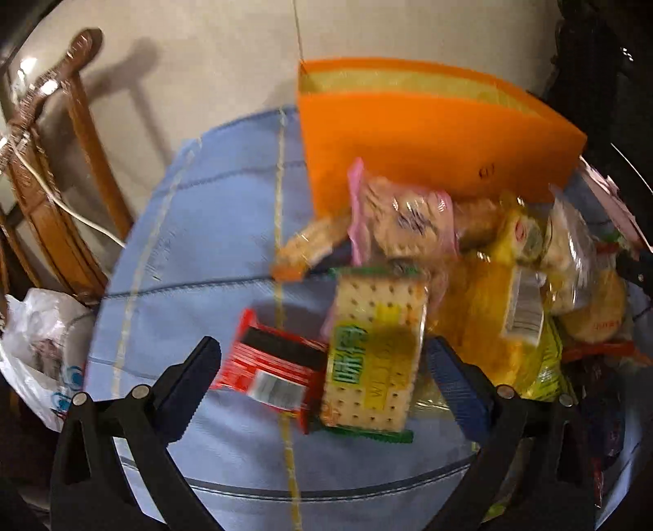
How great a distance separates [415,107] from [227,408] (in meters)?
0.25

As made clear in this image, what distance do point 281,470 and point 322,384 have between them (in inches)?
2.65

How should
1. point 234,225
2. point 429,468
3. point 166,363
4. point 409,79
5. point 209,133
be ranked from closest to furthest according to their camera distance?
point 429,468 < point 166,363 < point 234,225 < point 409,79 < point 209,133

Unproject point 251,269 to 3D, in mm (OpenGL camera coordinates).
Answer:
(-61, 0, -207)

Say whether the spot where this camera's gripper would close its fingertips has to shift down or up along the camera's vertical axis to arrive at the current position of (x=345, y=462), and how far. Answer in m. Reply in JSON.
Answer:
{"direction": "down", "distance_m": 0.084}

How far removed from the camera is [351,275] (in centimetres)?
13.3

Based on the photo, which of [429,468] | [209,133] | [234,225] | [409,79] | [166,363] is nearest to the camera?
[429,468]

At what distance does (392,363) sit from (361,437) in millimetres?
59

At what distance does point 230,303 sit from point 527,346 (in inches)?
8.12

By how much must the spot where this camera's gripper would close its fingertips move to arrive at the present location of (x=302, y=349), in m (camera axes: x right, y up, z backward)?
(-0.012, -0.012, -0.012)

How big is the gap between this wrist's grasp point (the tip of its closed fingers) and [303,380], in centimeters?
3.0

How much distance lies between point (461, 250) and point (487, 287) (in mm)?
68

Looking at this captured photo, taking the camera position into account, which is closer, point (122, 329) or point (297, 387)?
point (297, 387)

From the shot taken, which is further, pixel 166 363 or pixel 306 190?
pixel 306 190

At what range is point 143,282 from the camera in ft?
0.69

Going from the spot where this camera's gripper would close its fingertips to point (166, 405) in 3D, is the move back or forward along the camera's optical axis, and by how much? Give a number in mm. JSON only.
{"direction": "back", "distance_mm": 73}

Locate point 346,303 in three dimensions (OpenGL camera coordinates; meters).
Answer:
(0.012, -0.018, -0.130)

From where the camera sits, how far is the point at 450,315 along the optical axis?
5.02 inches

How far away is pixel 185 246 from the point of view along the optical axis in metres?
0.23

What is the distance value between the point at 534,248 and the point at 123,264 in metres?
0.41

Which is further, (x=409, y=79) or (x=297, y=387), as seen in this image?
(x=409, y=79)

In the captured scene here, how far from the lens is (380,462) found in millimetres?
118

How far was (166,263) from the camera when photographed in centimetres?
22.0

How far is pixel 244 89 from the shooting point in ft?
1.06

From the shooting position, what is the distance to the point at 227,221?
0.799ft

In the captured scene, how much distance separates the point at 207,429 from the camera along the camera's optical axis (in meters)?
0.13

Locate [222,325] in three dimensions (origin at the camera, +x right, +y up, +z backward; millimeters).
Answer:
(-78, -43, -179)
